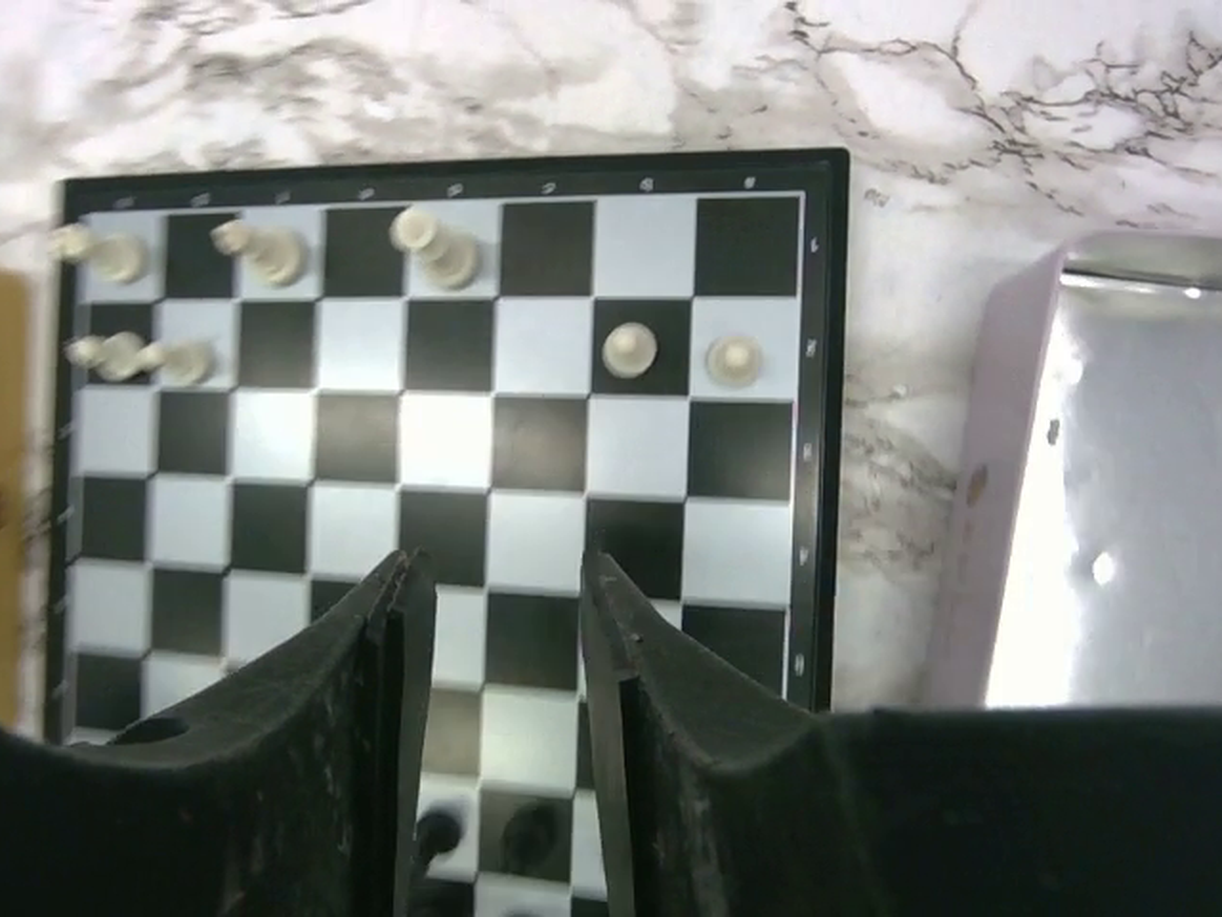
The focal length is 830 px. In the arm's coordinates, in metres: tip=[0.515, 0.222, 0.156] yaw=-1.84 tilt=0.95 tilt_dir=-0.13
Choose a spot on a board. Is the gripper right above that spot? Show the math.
Board: at (407, 415)
Where the gripper would land: (599, 542)
Gap right in the image ≈ -0.062 m
Gap up in the image ≈ 0.043 m
Image right, in the arm's axes = (cos(yaw), sin(yaw)) = (cos(-1.84), sin(-1.84)) = (-0.266, -0.964)
Image up, in the arm's axes = (-sin(yaw), cos(yaw)) = (0.964, -0.266)
Move = gap right · image right + gap up · image up = -0.062 · (-0.266, -0.964) + 0.043 · (0.964, -0.266) = (0.058, 0.048) m
New position = tip + move = (0.515, 0.222) + (0.058, 0.048) = (0.573, 0.270) m
Length of the move = √(0.058² + 0.048²) = 0.075 m
Lined up (within 0.02 m)? 0.075 ≥ 0.02, so no
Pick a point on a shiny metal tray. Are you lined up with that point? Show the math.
Shiny metal tray: at (1144, 543)
Where the gripper would land: (599, 542)
Gap right in the image ≈ 0.165 m
Gap up in the image ≈ -0.001 m
Image right, in the arm's axes = (cos(yaw), sin(yaw)) = (cos(-1.84), sin(-1.84)) = (-0.266, -0.964)
Image up, in the arm's axes = (-sin(yaw), cos(yaw)) = (0.964, -0.266)
Move = gap right · image right + gap up · image up = 0.165 · (-0.266, -0.964) + (-0.001) · (0.964, -0.266) = (-0.045, -0.159) m
New position = tip + move = (0.515, 0.222) + (-0.045, -0.159) = (0.470, 0.063) m
Length of the move = √((-0.045)² + (-0.159)²) = 0.165 m
Lined up (within 0.02 m)? 0.165 ≥ 0.02, so no
